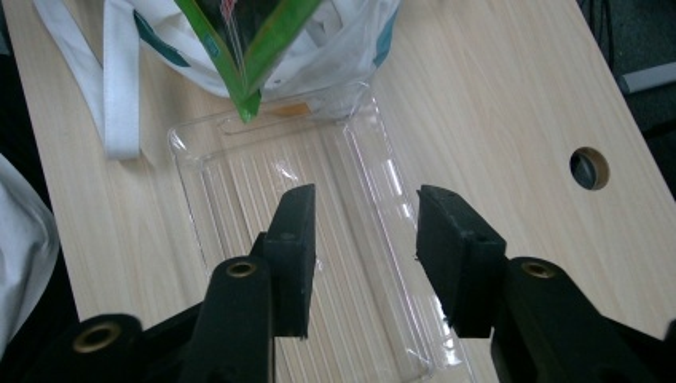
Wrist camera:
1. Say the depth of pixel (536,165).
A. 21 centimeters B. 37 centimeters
B
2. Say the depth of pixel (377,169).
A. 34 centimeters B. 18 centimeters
A
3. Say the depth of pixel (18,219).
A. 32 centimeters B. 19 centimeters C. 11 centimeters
A
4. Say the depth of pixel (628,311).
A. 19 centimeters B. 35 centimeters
B
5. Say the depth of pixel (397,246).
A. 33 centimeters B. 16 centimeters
A
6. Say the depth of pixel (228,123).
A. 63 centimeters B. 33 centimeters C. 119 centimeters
B
